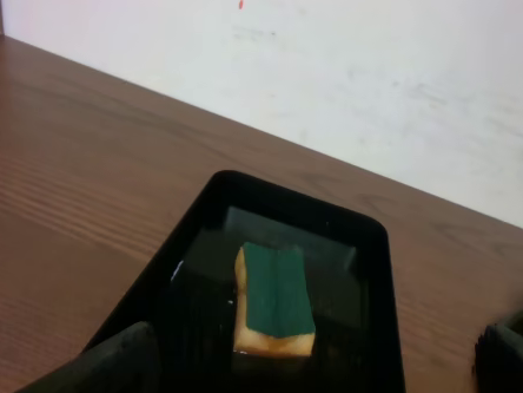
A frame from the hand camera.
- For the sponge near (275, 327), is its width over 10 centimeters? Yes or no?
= no
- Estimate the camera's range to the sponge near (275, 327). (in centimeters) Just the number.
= 26.9
